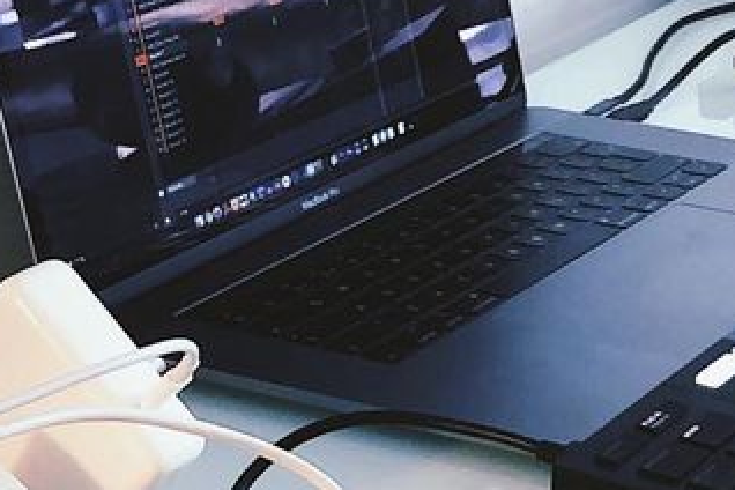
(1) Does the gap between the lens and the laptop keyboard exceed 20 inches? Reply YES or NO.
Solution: YES
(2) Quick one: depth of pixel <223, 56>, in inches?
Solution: 45.7 inches
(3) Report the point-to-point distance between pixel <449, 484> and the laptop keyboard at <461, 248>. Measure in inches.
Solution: 6.2 inches
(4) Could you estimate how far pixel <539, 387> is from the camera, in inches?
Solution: 43.1 inches
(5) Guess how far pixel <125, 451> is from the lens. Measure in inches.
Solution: 38.6 inches
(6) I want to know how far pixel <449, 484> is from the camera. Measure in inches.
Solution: 42.0 inches
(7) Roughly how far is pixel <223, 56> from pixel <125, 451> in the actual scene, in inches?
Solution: 9.2 inches
